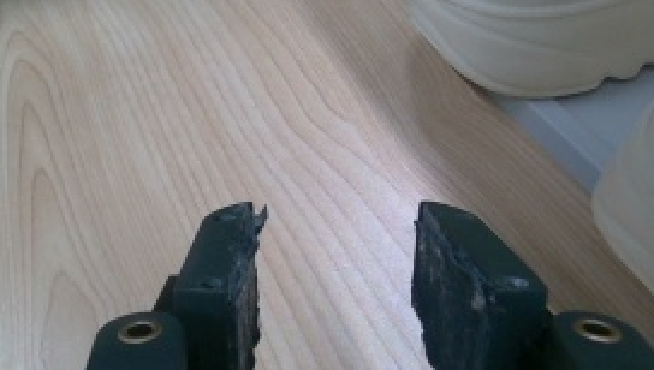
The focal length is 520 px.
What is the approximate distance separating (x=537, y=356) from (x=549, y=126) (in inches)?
5.33

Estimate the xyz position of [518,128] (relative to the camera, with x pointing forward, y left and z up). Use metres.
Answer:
(0.206, -0.073, 0.021)

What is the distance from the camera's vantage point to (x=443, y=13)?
0.186 meters

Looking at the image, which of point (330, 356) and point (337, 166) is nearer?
point (330, 356)

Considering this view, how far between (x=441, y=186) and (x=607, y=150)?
5.5cm

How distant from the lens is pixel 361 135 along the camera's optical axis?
214mm

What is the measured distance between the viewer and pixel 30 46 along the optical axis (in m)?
0.284

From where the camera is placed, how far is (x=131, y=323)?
72mm

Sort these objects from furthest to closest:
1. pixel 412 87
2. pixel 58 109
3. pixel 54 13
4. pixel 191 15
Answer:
pixel 54 13, pixel 191 15, pixel 58 109, pixel 412 87

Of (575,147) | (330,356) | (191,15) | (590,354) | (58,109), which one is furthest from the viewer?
(191,15)

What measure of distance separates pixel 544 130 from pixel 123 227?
16.4 centimetres

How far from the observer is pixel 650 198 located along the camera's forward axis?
126 millimetres

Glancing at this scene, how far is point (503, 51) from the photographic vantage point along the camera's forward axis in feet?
0.596

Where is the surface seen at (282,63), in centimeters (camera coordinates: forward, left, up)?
(24.6, 2.1, 5.6)

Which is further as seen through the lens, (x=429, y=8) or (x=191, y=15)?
(x=191, y=15)

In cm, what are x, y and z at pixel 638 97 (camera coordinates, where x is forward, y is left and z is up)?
(19.5, -11.1, 3.1)

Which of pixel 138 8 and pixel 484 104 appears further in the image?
pixel 138 8

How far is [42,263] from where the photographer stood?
198 mm

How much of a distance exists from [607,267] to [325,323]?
91mm

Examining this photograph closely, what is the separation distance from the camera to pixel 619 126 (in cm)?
18.9

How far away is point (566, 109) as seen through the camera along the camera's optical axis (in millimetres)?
195

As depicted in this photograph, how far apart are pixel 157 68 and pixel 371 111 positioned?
0.365ft
